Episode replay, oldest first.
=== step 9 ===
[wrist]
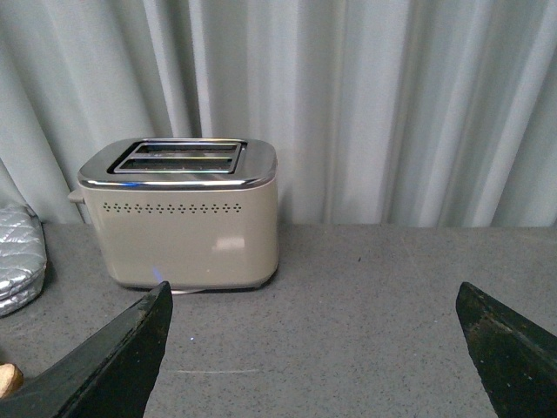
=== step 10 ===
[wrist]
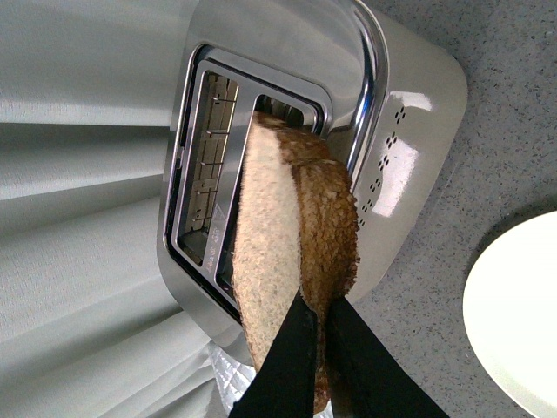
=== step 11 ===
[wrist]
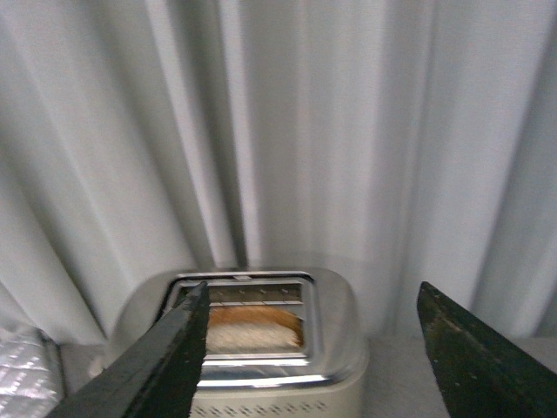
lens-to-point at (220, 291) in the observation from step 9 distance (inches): 20
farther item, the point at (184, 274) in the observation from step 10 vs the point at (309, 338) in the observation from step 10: point at (184, 274) in the observation from step 10
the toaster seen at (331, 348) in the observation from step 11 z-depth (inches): 12
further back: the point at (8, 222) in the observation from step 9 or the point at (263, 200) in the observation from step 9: point at (8, 222) in the observation from step 9
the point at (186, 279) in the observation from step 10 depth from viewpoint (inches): 11
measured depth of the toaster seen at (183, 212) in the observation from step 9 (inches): 17
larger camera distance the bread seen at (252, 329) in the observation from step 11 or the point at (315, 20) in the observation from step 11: point at (315, 20) in the observation from step 11
